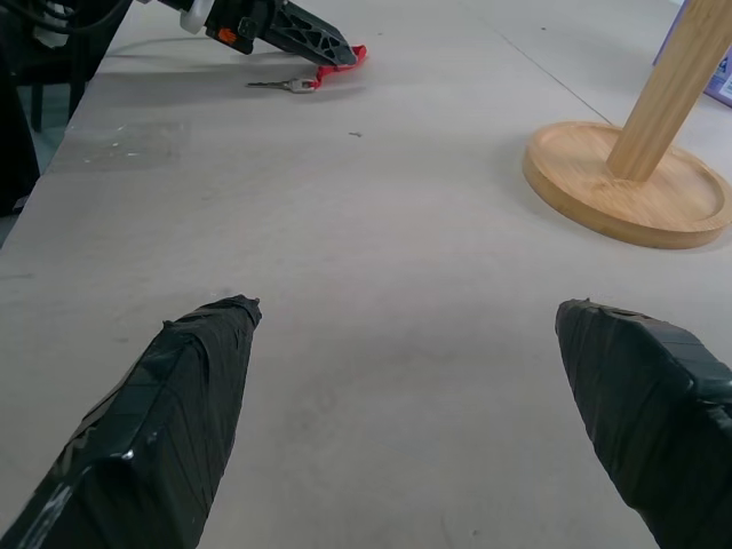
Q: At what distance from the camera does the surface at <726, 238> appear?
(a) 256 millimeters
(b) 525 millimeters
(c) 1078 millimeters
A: (a) 256 millimeters
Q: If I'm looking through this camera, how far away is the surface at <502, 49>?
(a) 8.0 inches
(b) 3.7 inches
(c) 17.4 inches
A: (c) 17.4 inches
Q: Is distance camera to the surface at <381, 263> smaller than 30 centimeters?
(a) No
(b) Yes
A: (b) Yes
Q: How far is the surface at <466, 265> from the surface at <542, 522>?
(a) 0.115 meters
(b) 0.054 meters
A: (a) 0.115 meters
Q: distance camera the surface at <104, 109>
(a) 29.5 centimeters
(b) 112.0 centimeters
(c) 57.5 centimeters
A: (a) 29.5 centimeters
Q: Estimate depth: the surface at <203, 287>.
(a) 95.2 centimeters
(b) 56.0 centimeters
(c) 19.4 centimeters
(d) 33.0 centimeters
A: (c) 19.4 centimeters
